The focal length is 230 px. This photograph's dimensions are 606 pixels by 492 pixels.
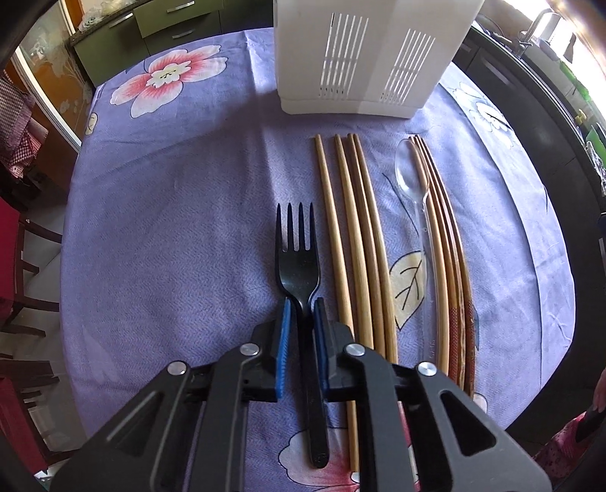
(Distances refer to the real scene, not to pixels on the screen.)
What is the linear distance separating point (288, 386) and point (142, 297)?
4.24 inches

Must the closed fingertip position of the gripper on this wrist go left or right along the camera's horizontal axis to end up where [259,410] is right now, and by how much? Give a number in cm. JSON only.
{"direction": "left", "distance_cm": 2.4}

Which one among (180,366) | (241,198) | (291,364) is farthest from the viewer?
(241,198)

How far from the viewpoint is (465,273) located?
13.9 cm

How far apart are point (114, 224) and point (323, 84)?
0.192 m

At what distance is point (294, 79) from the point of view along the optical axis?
13.6 cm

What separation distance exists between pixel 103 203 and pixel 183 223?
91 mm

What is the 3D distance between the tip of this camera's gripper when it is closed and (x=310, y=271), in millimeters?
23

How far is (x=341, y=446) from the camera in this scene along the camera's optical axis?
10.5cm

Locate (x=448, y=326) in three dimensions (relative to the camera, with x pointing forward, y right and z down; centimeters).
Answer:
(12.7, 9.8, 5.2)

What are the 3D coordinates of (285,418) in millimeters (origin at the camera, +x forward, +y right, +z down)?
(110, -9, 99)

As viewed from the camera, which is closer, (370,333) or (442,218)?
(370,333)

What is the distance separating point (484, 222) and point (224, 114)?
24.7 centimetres

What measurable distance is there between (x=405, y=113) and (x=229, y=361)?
232mm

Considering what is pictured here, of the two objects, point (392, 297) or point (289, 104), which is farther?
point (289, 104)

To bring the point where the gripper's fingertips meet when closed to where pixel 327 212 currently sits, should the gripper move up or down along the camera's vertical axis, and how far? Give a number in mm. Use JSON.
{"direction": "up", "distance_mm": 58}

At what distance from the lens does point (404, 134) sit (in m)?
0.177

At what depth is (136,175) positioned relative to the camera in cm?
14.9

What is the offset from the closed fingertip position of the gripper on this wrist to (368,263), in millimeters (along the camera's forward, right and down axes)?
(7, 42, -26)

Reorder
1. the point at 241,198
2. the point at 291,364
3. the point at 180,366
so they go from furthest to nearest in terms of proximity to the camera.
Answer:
the point at 241,198 → the point at 291,364 → the point at 180,366

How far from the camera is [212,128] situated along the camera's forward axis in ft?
0.541

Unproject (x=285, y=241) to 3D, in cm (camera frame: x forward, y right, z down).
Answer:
(14.0, -0.9, -0.4)

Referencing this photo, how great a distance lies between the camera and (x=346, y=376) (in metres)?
0.070

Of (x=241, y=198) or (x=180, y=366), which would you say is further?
(x=241, y=198)

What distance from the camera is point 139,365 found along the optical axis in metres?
0.110

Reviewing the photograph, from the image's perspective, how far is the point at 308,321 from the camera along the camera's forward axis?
120 mm

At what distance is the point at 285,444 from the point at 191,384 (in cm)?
8.9
